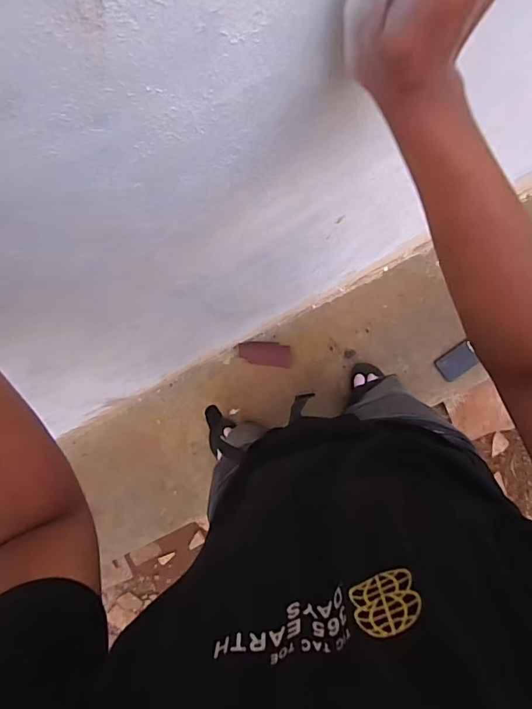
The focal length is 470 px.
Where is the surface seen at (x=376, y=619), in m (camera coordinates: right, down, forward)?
(0.055, 0.133, 0.234)

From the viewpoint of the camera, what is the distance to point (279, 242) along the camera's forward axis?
2.280 feet

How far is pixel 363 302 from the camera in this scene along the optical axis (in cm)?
150.4

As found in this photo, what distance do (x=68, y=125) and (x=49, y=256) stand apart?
0.151m

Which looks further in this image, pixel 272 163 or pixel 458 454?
pixel 458 454

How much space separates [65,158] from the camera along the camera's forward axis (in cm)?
29.1

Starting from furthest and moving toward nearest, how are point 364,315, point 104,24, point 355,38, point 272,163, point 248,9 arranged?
1. point 364,315
2. point 272,163
3. point 355,38
4. point 248,9
5. point 104,24

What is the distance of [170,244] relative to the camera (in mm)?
517

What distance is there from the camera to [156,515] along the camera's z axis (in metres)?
1.640

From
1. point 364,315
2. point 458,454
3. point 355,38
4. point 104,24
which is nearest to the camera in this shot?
point 104,24

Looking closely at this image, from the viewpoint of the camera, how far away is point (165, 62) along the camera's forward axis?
25.6 cm

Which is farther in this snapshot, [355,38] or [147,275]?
[147,275]

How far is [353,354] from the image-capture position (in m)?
1.537

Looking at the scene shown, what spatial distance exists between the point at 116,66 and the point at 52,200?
0.368 ft

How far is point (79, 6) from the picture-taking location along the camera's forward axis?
0.668 ft

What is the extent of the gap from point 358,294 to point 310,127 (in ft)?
3.672

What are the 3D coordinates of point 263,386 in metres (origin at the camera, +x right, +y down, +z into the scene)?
(-0.007, 0.109, 1.578)

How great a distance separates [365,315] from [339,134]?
3.624ft

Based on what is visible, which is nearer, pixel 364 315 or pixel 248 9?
pixel 248 9

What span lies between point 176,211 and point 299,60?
17.9cm

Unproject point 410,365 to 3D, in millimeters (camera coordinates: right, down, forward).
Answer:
(467, 37, 1515)

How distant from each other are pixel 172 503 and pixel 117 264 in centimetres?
130.3

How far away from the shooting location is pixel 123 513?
5.642ft
